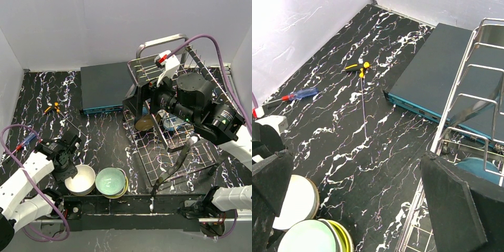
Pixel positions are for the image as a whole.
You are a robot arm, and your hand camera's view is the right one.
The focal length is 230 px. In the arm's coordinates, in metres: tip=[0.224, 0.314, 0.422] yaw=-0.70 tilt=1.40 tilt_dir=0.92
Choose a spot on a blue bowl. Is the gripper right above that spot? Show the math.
Blue bowl: at (476, 167)
Where the gripper would land: (412, 226)
Error right in the image ≈ 0.128 m
Error up in the image ≈ 0.072 m
Image right, in the arm's axes = (cos(yaw), sin(yaw)) = (cos(-0.70), sin(-0.70)) = (0.765, -0.644)
Image up, in the arm's axes = (-sin(yaw), cos(yaw)) = (0.644, 0.765)
Move = error right × image right + error up × image up = 0.128 × (0.765, -0.644) + 0.072 × (0.644, 0.765) = (0.144, -0.027) m
Target = tip + move = (0.224, 0.314) + (0.144, -0.027) = (0.368, 0.287) m
Length of the move = √(0.144² + (-0.027)²) = 0.147 m
Lined up (within 0.02 m)? 0.147 ≥ 0.02, so no
